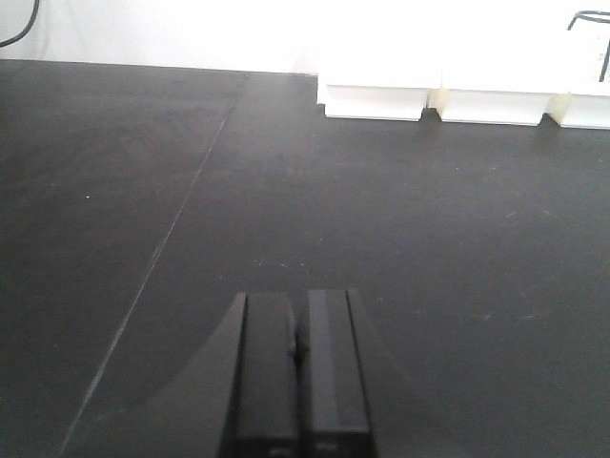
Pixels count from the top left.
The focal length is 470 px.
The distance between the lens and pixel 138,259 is 37 cm.
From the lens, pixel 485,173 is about 51 cm away.
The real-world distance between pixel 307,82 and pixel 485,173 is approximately 36 cm.
